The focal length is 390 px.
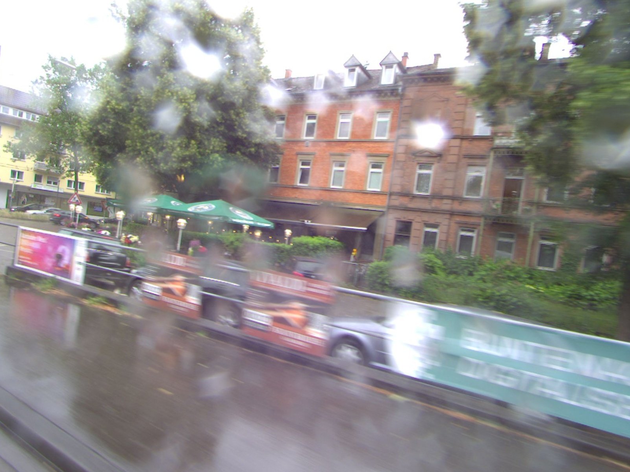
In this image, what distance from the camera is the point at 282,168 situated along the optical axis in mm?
30320

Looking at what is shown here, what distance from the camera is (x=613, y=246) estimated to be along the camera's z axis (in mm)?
9650

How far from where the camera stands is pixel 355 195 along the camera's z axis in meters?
27.4

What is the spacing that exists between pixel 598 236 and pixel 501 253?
47.3ft

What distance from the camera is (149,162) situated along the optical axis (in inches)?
865

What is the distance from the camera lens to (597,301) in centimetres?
1774

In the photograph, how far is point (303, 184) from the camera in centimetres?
2956

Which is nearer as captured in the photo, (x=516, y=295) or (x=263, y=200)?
(x=516, y=295)

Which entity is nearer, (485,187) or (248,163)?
(485,187)

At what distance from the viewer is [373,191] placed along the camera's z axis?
87.7ft

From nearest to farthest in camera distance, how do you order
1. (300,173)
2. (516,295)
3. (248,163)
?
(516,295)
(248,163)
(300,173)

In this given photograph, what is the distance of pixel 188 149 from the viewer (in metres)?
22.7

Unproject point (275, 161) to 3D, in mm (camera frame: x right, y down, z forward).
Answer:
(-2921, -5244, 28546)

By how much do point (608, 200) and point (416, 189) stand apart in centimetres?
1534

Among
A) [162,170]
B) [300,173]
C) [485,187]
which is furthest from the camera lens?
[300,173]

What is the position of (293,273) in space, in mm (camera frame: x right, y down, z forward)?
(-814, 1317, 14229)

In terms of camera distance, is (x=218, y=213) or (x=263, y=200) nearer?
(x=218, y=213)

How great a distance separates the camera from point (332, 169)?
28366mm

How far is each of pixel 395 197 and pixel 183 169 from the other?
13.5m

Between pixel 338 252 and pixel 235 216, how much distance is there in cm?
882

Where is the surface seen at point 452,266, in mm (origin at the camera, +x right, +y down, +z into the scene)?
(8228, 1779, 23613)

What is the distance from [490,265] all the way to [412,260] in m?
4.00

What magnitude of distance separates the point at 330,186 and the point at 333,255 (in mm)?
6462
